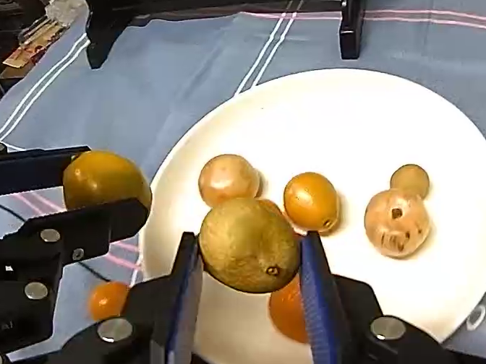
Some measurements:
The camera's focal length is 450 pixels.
Question: In the camera image, which way should you move to go from the speckled yellow fruit at [96, 178] toward the yellow-green fruit at [249, 246], right or left?
Answer: Right.

Question: To slide the speckled yellow fruit at [96, 178] horizontally in the image until it touches the yellow-green fruit at [249, 246], which way does the speckled yellow fruit at [96, 178] move, left or right?
Answer: Right.

